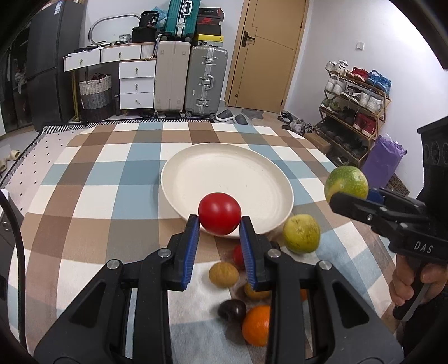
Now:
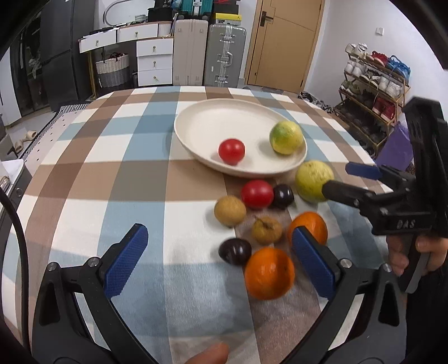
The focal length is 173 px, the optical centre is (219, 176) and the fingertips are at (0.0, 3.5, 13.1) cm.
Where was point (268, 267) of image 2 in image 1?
[262, 324]
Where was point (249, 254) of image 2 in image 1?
[244, 313]
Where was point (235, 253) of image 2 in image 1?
[232, 314]
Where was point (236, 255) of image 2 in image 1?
[233, 315]
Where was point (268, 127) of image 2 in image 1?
[256, 173]
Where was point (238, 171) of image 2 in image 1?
[228, 236]
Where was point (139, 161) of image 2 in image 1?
[129, 220]
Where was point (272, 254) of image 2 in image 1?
[265, 313]
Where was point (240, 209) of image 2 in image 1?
[233, 274]
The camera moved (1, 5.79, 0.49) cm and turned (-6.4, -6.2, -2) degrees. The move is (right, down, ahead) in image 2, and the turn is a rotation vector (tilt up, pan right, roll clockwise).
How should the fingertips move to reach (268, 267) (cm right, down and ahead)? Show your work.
In image 1: (262, 324)
Lens distortion: too large to triangulate
Depth ≈ 12.2 cm
Right of the camera ≈ 4.0 cm
Down from the camera ≈ 7.4 cm
Offset = (right, down, depth) - fingertips = (4.0, 7.4, 12.2) - (0.0, 3.5, 13.1) = (4.0, 3.9, -0.9) cm
Between the fingers? no
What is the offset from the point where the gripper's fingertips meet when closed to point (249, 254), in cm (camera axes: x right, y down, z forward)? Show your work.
In image 1: (244, 313)
Lens distortion: too large to triangulate
Depth ≈ 14.4 cm
Right of the camera ≈ 2.7 cm
Down from the camera ≈ 7.2 cm
Offset = (right, down, depth) - fingertips = (2.7, 7.2, 14.4) - (0.0, 3.5, 13.1) = (2.7, 3.7, 1.3) cm
Between the fingers? no
